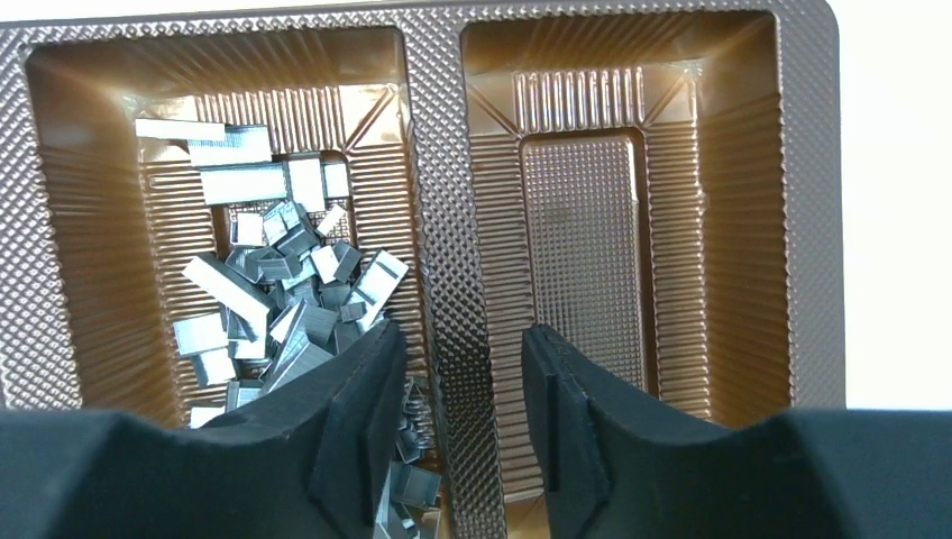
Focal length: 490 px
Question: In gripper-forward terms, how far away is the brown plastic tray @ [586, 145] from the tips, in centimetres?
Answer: 7 centimetres

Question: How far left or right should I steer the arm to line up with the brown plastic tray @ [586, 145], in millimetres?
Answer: Right: 47 millimetres

